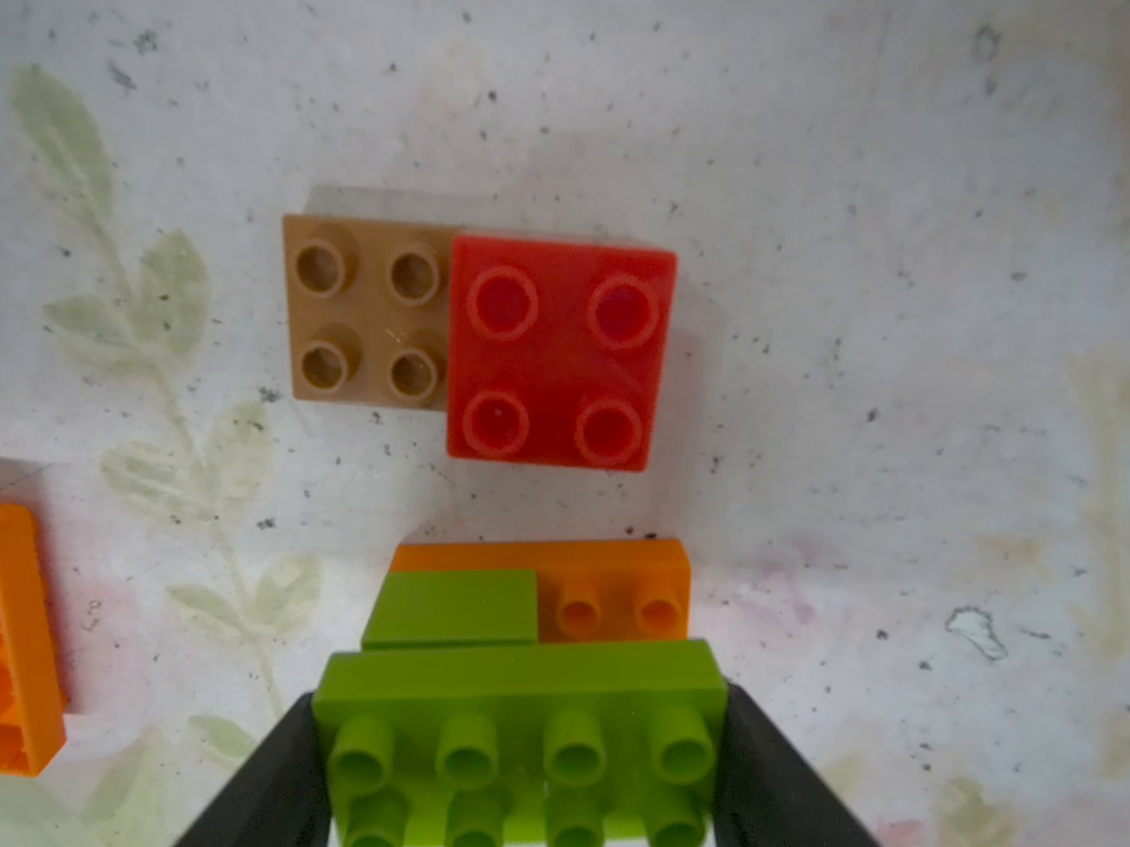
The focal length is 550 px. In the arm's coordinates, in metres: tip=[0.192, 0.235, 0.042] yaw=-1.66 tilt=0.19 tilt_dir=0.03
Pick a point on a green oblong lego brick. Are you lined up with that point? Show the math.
Green oblong lego brick: pixel (523, 765)
Going straight down, the gripper lands at: (517, 719)
Gap right in the image ≈ 0.001 m
Gap up in the image ≈ 0.001 m
Image right, in the arm's axes = (cos(yaw), sin(yaw)) = (cos(-1.66), sin(-1.66)) = (-0.089, -0.996)
Image up, in the arm's axes = (-sin(yaw), cos(yaw)) = (0.996, -0.089)
Move = gap right × image right + gap up × image up = 0.001 × (-0.089, -0.996) + 0.001 × (0.996, -0.089) = (0.001, -0.001) m
Target = tip + move = (0.192, 0.235) + (0.001, -0.001) = (0.193, 0.234) m
Length of the move = √(0.001² + (-0.001)²) = 0.001 m
Lined up (within 0.02 m)? 0.001 < 0.02, so yes
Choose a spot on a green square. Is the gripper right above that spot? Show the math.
Green square: pixel (451, 609)
Going straight down, the gripper lands at: (517, 719)
Gap right in the image ≈ -0.012 m
Gap up in the image ≈ 0.013 m
Image right, in the arm's axes = (cos(yaw), sin(yaw)) = (cos(-1.66), sin(-1.66)) = (-0.089, -0.996)
Image up, in the arm's axes = (-sin(yaw), cos(yaw)) = (0.996, -0.089)
Move = gap right × image right + gap up × image up = -0.012 × (-0.089, -0.996) + 0.013 × (0.996, -0.089) = (0.014, 0.011) m
Target = tip + move = (0.192, 0.235) + (0.014, 0.011) = (0.206, 0.246) m
Length of the move = √(0.014² + 0.011²) = 0.018 m
Lined up (within 0.02 m)? 0.018 < 0.02, so yes
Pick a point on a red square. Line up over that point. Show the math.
Red square: pixel (559, 354)
Going straight down, the gripper lands at: (517, 719)
Gap right in the image ≈ 0.006 m
Gap up in the image ≈ 0.061 m
Image right, in the arm's axes = (cos(yaw), sin(yaw)) = (cos(-1.66), sin(-1.66)) = (-0.089, -0.996)
Image up, in the arm's axes = (-sin(yaw), cos(yaw)) = (0.996, -0.089)
Move = gap right × image right + gap up × image up = 0.006 × (-0.089, -0.996) + 0.061 × (0.996, -0.089) = (0.060, -0.011) m
Target = tip + move = (0.192, 0.235) + (0.060, -0.011) = (0.252, 0.224) m
Length of the move = √(0.060² + (-0.011)²) = 0.061 m
Already lined up (within 0.02 m)? 0.061 ≥ 0.02, so no
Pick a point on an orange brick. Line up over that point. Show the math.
Orange brick: pixel (618, 585)
Going straight down, the gripper lands at: (517, 719)
Gap right in the image ≈ 0.020 m
Gap up in the image ≈ 0.012 m
Image right, in the arm's axes = (cos(yaw), sin(yaw)) = (cos(-1.66), sin(-1.66)) = (-0.089, -0.996)
Image up, in the arm's axes = (-sin(yaw), cos(yaw)) = (0.996, -0.089)
Move = gap right × image right + gap up × image up = 0.020 × (-0.089, -0.996) + 0.012 × (0.996, -0.089) = (0.010, -0.021) m
Target = tip + move = (0.192, 0.235) + (0.010, -0.021) = (0.202, 0.214) m
Length of the move = √(0.010² + (-0.021)²) = 0.023 m
Already lined up (within 0.02 m)? 0.023 ≥ 0.02, so no
